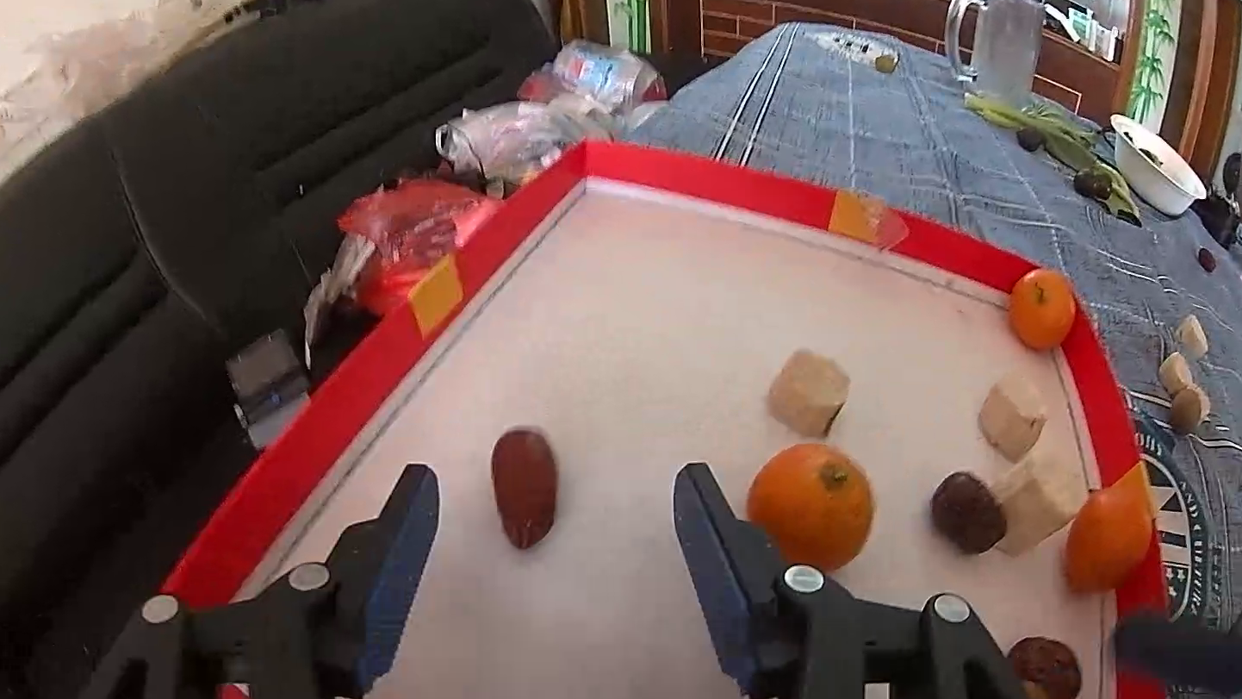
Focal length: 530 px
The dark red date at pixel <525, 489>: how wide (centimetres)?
1.6 cm.
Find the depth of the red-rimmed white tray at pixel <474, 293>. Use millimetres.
191 mm.
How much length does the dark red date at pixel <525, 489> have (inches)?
1.2 in.
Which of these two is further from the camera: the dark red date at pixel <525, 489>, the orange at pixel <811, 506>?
The dark red date.
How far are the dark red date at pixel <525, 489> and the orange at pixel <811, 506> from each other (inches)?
2.7 in.
